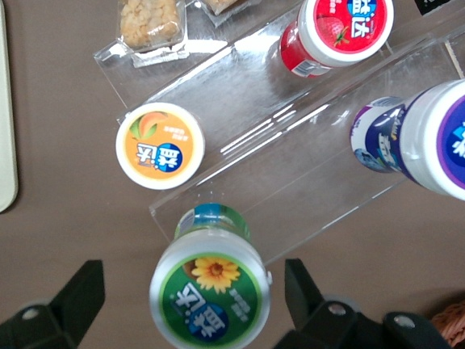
How distant is the red-lidded bottle located at (342, 18) from the gripper fingertips in inches?
6.5
Looking at this frame, should the TCP go left to align with the orange-lidded bottle located at (160, 145)? Return a boolean.
True
Do you know how far the fingertips are from the green gum located at (209, 297) in inches?
0.9
how much do i slide the jaws over and up or down so they're lined up on the blue-lidded bottle located at (439, 138)
Give it in inches. Use signs: + is left and up.
(-4.1, 2.5)
Along the approach axis, how far is the orange-lidded bottle located at (160, 145) ahead of the jaws in inches?
1.8
